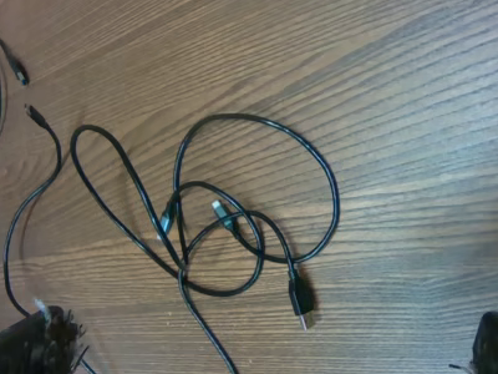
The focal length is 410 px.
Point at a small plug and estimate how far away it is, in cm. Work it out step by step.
Pixel: (301, 296)
Endpoints: (295, 273), (310, 327)
Size in the image = √((310 − 295)² + (327 − 273)²) = 56 px
Actual size ≈ 4.9 cm
Distance from the camera = focal length × actual size / size in the image = 410 × 4.9 / 56 = 35.9 cm
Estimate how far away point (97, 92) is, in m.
0.45
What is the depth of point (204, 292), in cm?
39.4
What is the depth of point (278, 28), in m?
0.35
